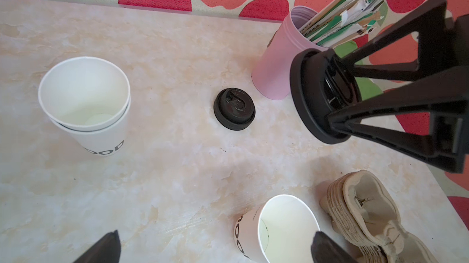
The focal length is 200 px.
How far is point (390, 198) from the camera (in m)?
0.359
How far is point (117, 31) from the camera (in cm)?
42.5
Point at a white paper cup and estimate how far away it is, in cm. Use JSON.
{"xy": [275, 229], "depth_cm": 32.6}
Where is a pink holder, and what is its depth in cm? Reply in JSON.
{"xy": [270, 75], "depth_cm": 43.5}
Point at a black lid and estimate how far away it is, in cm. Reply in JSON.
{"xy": [234, 107], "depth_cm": 39.9}
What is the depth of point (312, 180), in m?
0.419
